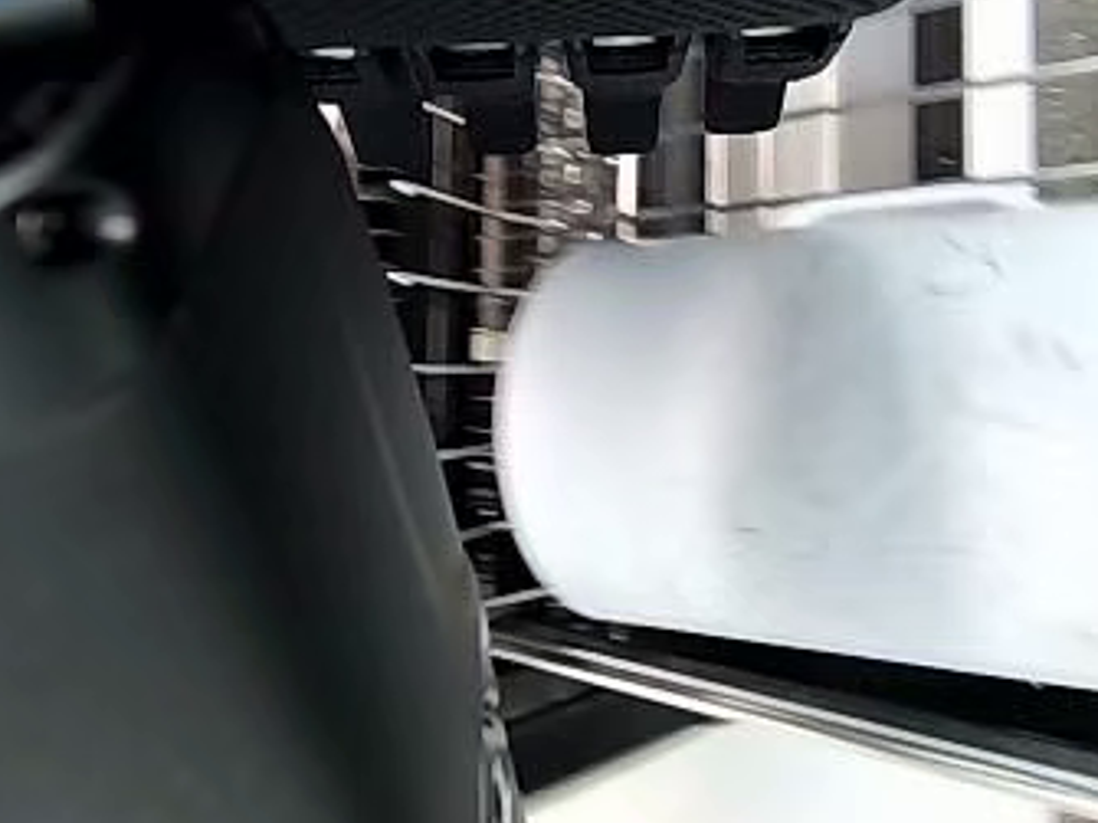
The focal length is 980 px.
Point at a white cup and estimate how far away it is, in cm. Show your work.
Pixel: (948, 437)
Opposite edges: (877, 207), (886, 656)
Span in the image = sqrt((886 - 877)^2 + (656 - 207)^2) = 449 px
Real span ≈ 6.9 cm
Distance from the camera = focal length * real span / span in the image = 980 * 6.9 / 449 = 15.1 cm
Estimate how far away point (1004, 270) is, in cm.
14.1
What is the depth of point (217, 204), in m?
0.054
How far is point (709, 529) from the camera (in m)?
0.161
